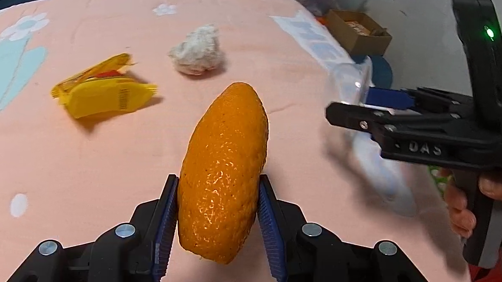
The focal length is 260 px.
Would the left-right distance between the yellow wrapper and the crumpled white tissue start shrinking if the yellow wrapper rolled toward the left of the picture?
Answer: No
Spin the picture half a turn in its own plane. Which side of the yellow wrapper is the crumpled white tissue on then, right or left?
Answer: Left
